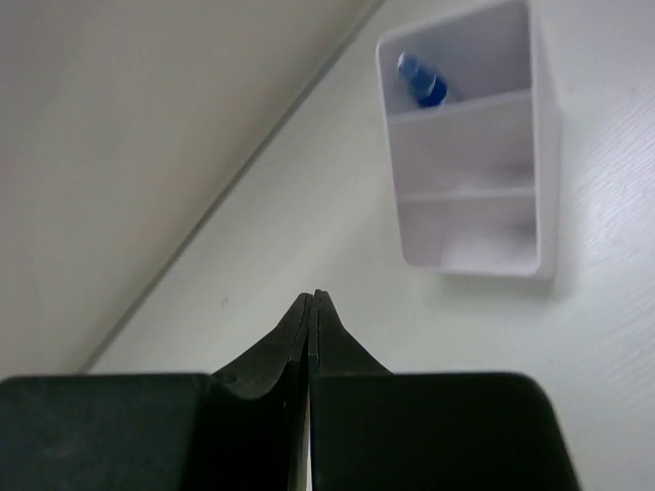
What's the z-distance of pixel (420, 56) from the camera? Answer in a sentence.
Looking through the camera, pixel (420, 56) is about 10.5 inches away.
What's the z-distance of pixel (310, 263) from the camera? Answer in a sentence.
Looking through the camera, pixel (310, 263) is about 17.3 inches away.
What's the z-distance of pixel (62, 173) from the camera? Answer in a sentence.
Looking through the camera, pixel (62, 173) is about 17.4 inches away.
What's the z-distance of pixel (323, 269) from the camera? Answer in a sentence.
Looking through the camera, pixel (323, 269) is about 16.8 inches away.
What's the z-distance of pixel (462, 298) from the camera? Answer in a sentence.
Looking through the camera, pixel (462, 298) is about 13.3 inches away.
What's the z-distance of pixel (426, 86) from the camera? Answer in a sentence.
Looking through the camera, pixel (426, 86) is about 10.3 inches away.
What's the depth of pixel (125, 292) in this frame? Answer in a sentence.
From the lens, pixel (125, 292) is about 25.3 inches away.
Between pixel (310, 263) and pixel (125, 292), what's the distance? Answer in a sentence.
distance from pixel (310, 263) to pixel (125, 292) is roughly 14.6 inches
